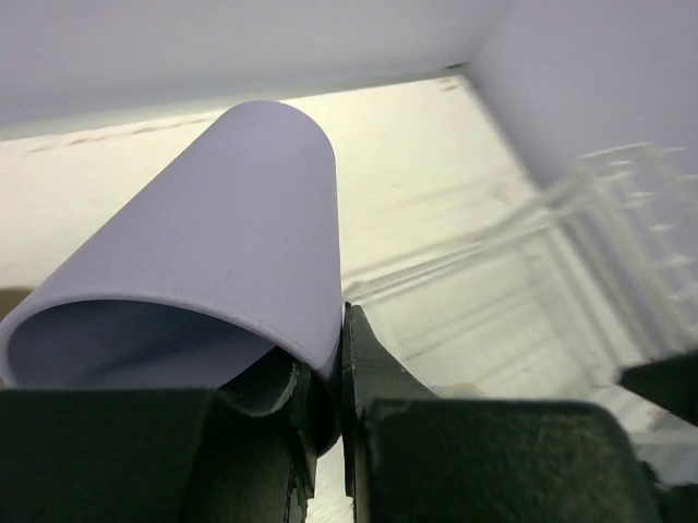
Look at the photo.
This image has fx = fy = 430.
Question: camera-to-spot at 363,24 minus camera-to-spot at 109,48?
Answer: Roughly 160 millimetres farther from the camera.

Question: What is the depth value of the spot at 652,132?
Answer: Maybe 664 millimetres.

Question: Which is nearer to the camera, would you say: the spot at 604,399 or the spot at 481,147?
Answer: The spot at 604,399, I think.

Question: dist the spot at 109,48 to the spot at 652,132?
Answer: 767 millimetres

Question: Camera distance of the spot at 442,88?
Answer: Estimated at 814 millimetres.

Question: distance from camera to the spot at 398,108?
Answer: 743 millimetres, roughly.

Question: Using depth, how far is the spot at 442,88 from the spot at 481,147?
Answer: 141 millimetres or so.

